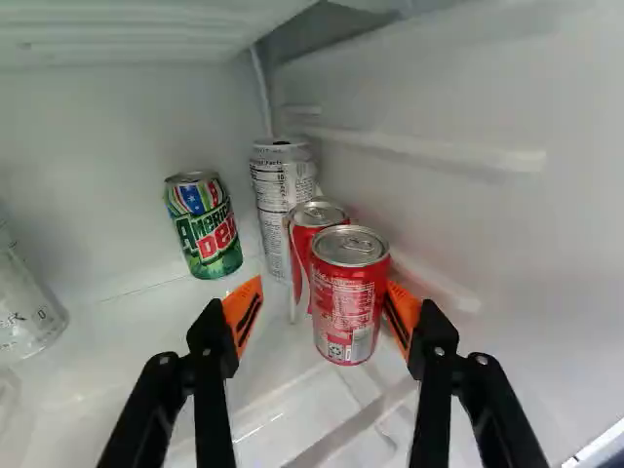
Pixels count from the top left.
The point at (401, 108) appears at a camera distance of 14.5 cm.
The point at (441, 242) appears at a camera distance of 14.8 cm.
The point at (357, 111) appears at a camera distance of 17.7 cm.
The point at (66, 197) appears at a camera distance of 22.2 cm.
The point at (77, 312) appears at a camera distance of 25.8 cm.
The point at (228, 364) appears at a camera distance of 12.6 cm.
